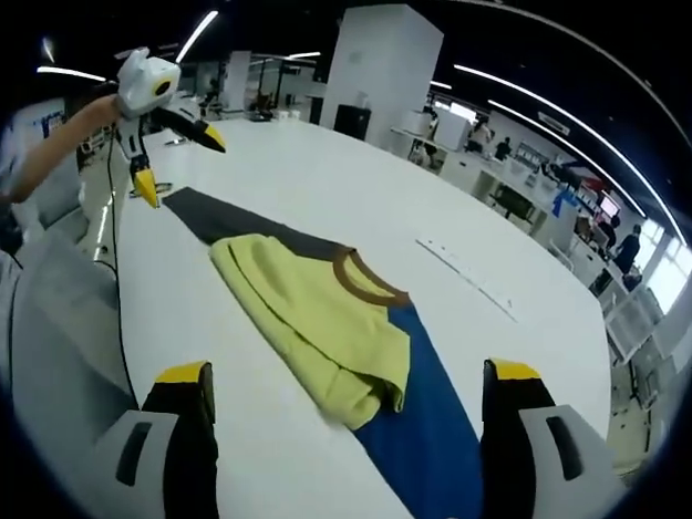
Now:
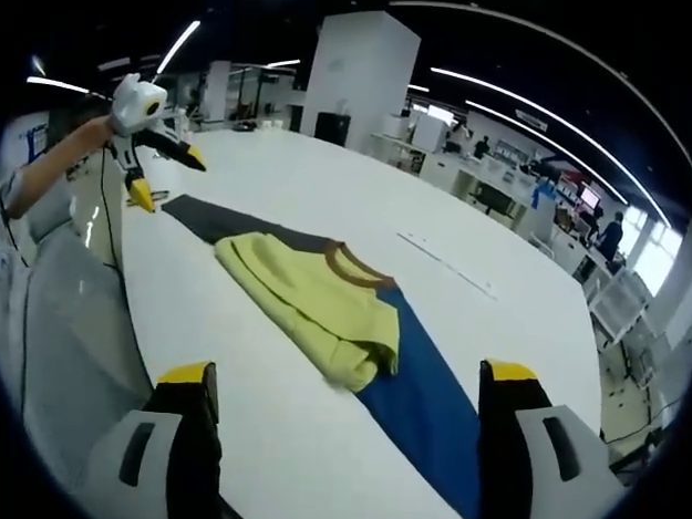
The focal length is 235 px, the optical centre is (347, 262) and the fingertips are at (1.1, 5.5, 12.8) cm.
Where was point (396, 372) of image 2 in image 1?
[401, 410]
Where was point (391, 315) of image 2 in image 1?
[402, 344]
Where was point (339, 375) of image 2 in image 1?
[336, 410]
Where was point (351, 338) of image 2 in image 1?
[353, 368]
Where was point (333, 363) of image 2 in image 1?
[330, 396]
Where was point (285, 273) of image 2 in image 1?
[284, 285]
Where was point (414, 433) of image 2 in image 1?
[414, 473]
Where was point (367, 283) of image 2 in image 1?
[378, 300]
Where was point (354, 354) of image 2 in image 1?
[355, 387]
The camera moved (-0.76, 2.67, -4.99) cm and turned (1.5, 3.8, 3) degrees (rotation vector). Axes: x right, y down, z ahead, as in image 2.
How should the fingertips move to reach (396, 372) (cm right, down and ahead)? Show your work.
Match in image 1: (401, 410)
Lens distortion: too large to triangulate
Estimated depth ≈ 27.3 cm
Right of the camera ≈ 6.3 cm
Down from the camera ≈ 14.3 cm
From the fingertips = (right, down, depth) - fingertips = (6.3, 14.3, 27.3) - (1.1, 5.5, 12.8) = (5.2, 8.8, 14.5) cm
If I closed now, would that point be between the fingertips? no
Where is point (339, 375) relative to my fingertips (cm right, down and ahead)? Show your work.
Match in image 1: (336, 410)
Lens distortion: too large to triangulate
Estimated depth ≈ 25.0 cm
Right of the camera ≈ -1.0 cm
Down from the camera ≈ 13.2 cm
From the fingertips = (right, down, depth) - fingertips = (-1.0, 13.2, 25.0) - (1.1, 5.5, 12.8) = (-2.1, 7.7, 12.2) cm
If I closed now, would that point be between the fingertips? no
